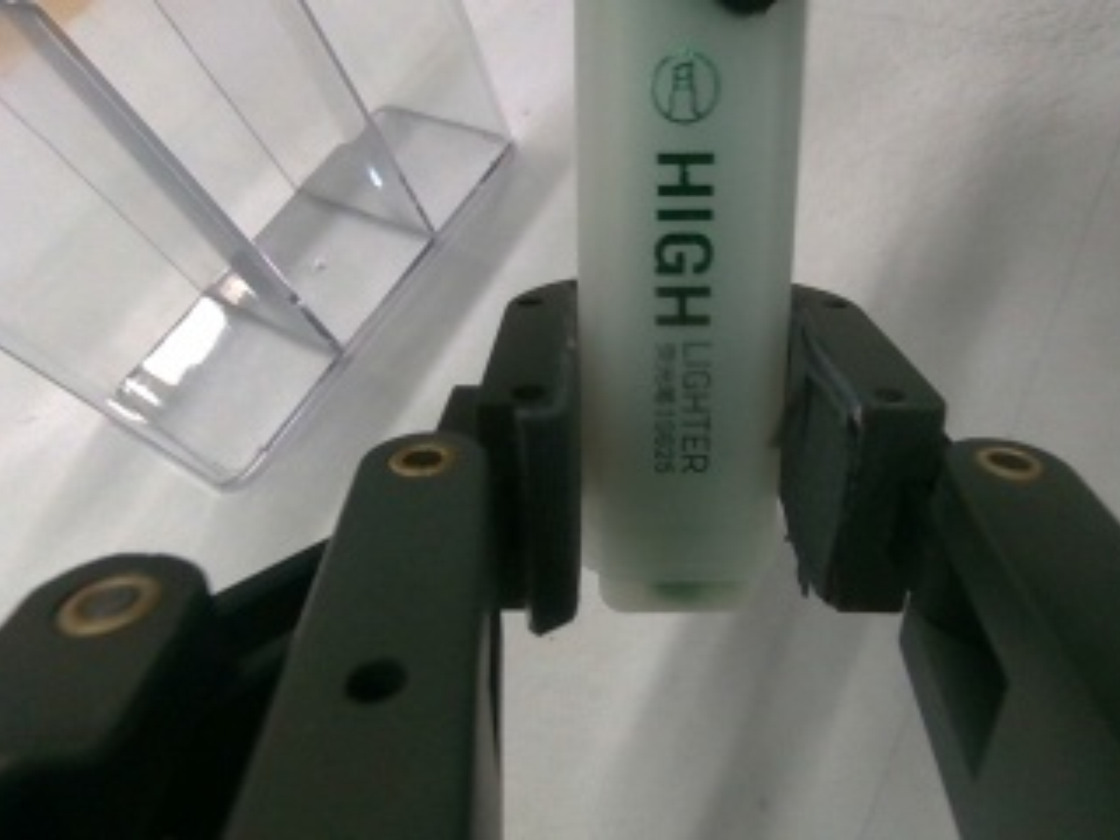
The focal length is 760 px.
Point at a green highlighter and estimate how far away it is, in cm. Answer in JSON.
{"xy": [687, 61], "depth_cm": 8.0}
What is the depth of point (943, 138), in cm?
19.2
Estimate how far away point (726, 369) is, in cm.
8.9
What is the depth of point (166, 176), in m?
0.137
